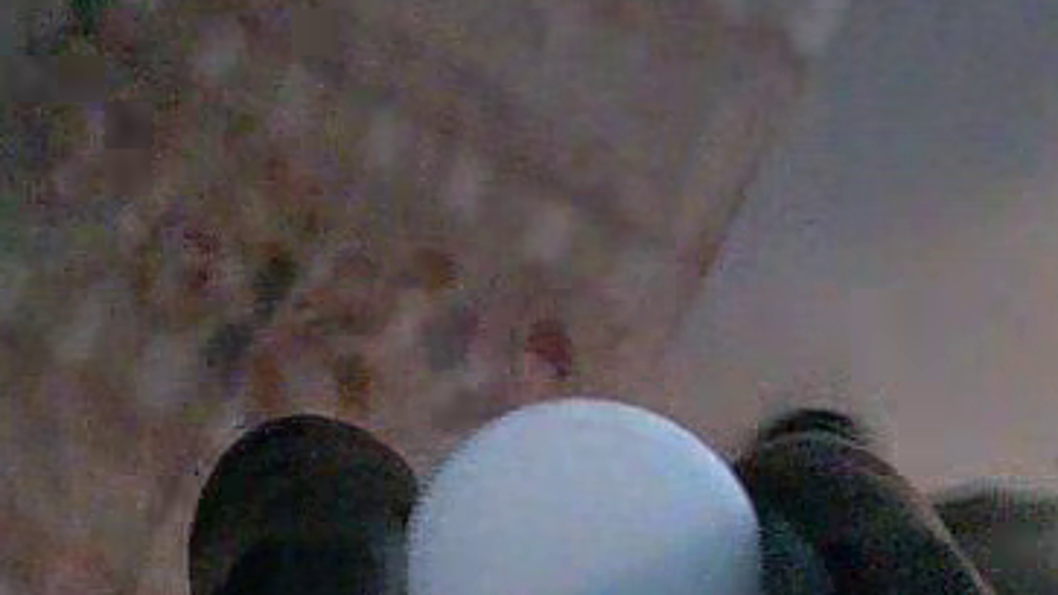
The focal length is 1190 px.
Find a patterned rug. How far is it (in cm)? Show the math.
Pixel: (429, 33)
Endpoints: (51, 0), (680, 314)
Span in the image = sqrt((680 - 51)^2 + (314 - 0)^2) = 703 px
Actual span ≈ 41.0 cm
Depth = focal length * actual span / span in the image = 1190 * 41.0 / 703 = 69.4 cm
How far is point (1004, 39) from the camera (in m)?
0.654
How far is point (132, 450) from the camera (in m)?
0.714
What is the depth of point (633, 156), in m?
0.678
